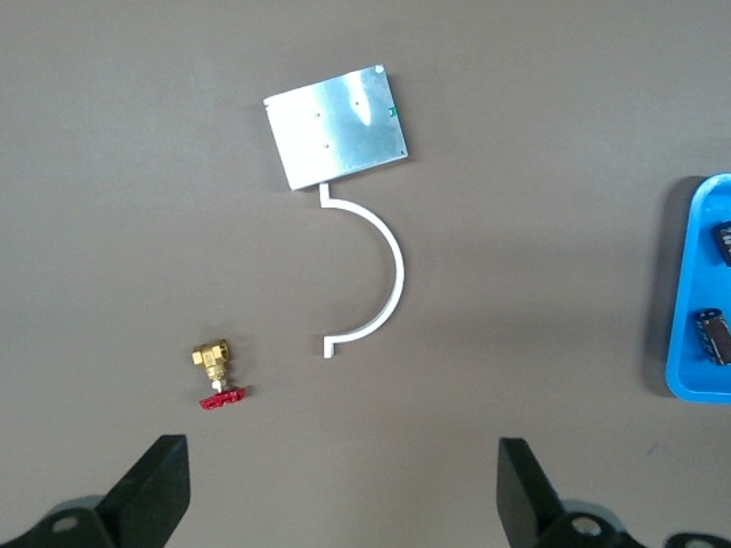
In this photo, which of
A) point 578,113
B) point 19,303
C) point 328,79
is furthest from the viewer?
point 19,303

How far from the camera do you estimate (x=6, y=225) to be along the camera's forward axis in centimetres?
60.8

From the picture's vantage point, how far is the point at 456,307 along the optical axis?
2.027 ft

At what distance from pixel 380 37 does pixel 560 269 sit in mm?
333

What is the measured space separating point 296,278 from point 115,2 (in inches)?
14.16

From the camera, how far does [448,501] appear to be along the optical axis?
2.157ft

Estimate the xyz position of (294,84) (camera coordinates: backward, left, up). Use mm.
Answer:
(-579, 78, 209)

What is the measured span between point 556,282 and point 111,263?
0.52 m

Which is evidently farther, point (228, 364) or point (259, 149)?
point (228, 364)

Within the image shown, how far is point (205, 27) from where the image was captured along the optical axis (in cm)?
57.1

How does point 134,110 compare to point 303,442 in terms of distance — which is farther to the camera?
point 303,442

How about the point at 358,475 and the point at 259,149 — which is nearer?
the point at 259,149

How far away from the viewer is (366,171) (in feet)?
1.95

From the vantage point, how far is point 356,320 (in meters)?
0.62

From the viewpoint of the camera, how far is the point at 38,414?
64.5cm

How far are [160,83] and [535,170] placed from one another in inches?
16.93

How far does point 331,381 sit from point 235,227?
21.5 cm

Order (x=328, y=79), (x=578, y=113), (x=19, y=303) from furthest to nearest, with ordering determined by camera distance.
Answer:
(x=19, y=303), (x=578, y=113), (x=328, y=79)

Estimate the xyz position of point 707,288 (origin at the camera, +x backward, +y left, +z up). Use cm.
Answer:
(-60.9, -40.4, -1.7)

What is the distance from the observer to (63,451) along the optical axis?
0.65 metres

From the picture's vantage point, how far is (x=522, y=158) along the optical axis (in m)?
0.59

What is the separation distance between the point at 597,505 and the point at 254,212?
21.93 inches

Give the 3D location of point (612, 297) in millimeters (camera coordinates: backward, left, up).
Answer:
(-614, -292, -28)
